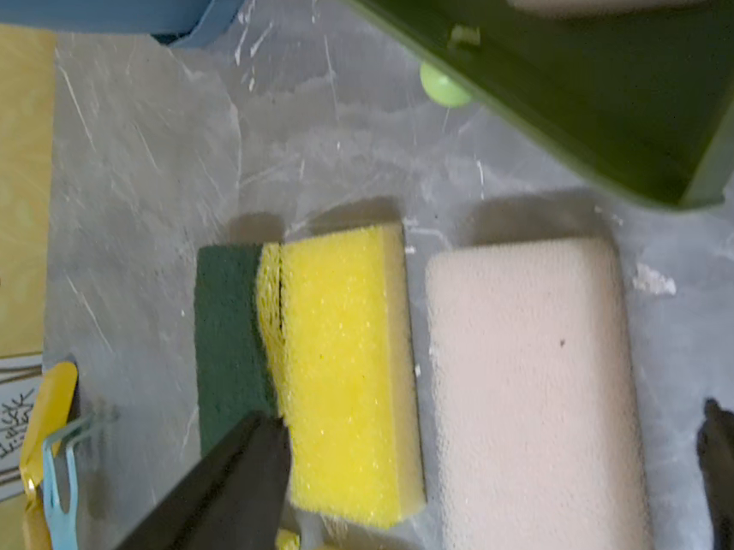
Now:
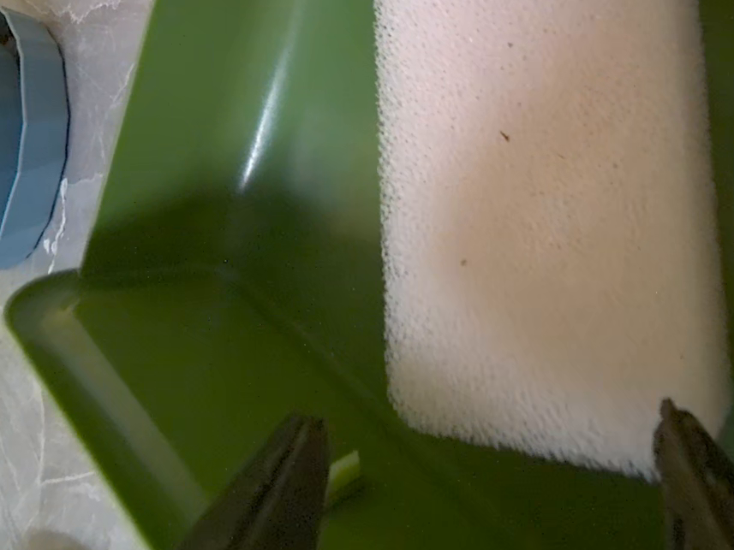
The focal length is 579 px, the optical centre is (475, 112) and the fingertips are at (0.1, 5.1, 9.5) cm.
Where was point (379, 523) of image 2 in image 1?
[487, 71]
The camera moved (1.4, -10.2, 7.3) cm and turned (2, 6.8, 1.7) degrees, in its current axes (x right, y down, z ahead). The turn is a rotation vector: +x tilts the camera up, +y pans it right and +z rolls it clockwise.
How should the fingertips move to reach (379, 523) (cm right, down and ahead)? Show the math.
Match in image 1: (487, 71)
Lens distortion: small
Without the rotation = (487, 71) rotated by (-2, -6.8, -1.7) degrees = (417, 92)
Parallax in y = 92 - 523 = -431 px
Pixels from centre = 92 - 112 = -20 px
Depth = (focal length * move down - pixels from centre * move ahead) / parallax = (579 * (-10.2) - (-20) * 7.3) / (-431) = (-5905.8 - (-146)) / (-431) = -5759.8 / (-431) = 13.4 cm
Right of the camera ≈ -2.3 cm
Down from the camera ≈ 8.9 cm
Offset = (right, down, depth) - fingertips = (-2.3, 8.9, 13.4) - (0.1, 5.1, 9.5) = (-2.4, 3.8, 3.9) cm
Is that point where the fingertips would close? no
